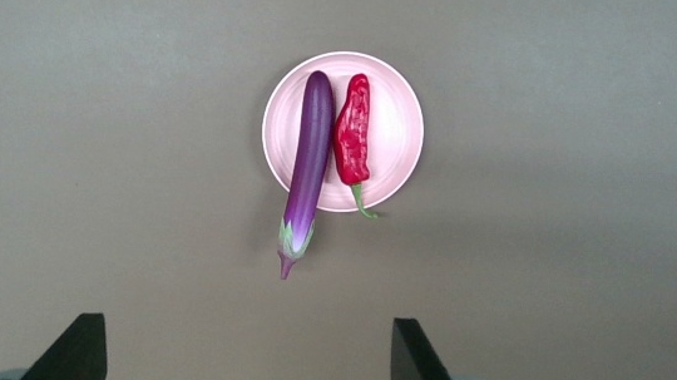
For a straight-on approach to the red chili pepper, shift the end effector 96 mm right and 76 mm up.
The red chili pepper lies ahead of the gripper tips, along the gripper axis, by 419 mm.
